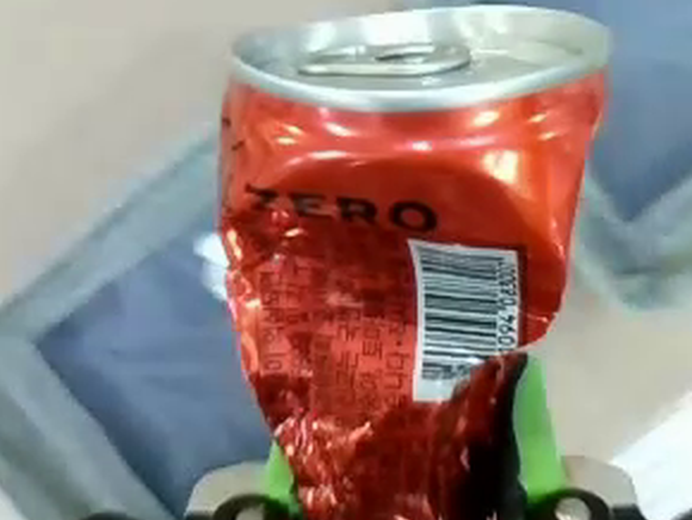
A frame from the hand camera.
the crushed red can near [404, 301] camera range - 11 centimeters
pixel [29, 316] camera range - 53 centimeters
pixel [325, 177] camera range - 10 centimeters
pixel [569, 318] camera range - 52 centimeters
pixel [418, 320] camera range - 11 centimeters
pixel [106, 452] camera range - 56 centimeters
